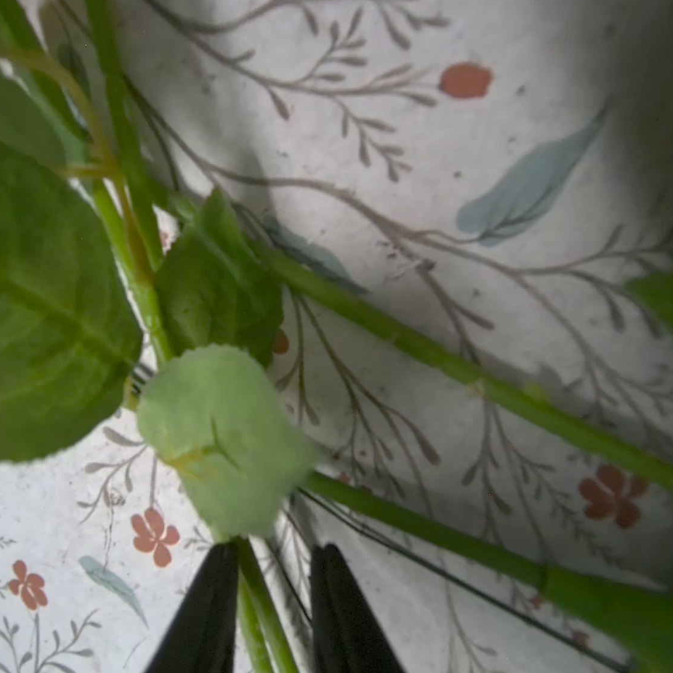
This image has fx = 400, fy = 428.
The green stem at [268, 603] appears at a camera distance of eleven centimetres.
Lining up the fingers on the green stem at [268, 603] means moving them zero centimetres left and three centimetres down.
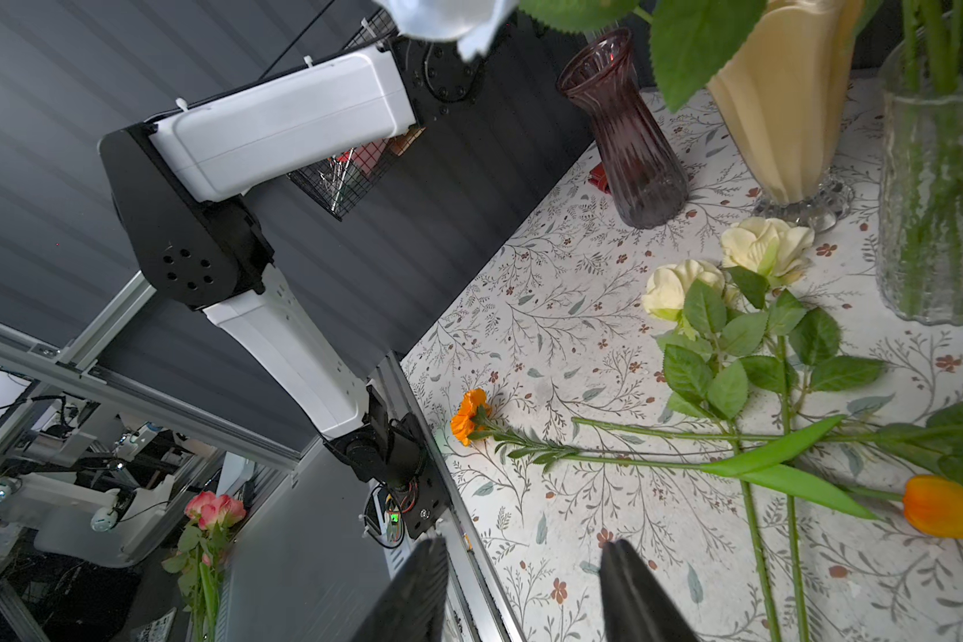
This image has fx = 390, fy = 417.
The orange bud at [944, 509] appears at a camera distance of twenty-four centimetres.
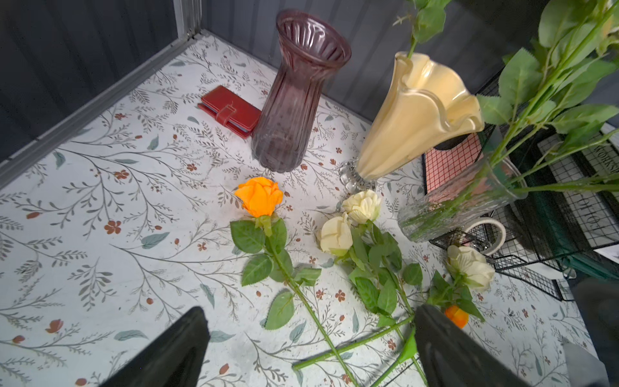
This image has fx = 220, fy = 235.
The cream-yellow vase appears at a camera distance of twenty-seven centimetres.
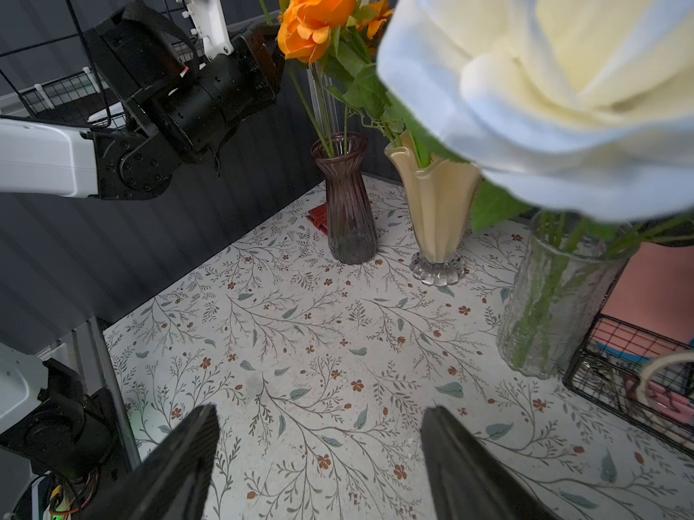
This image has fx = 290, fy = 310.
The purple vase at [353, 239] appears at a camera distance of fifty-three centimetres.
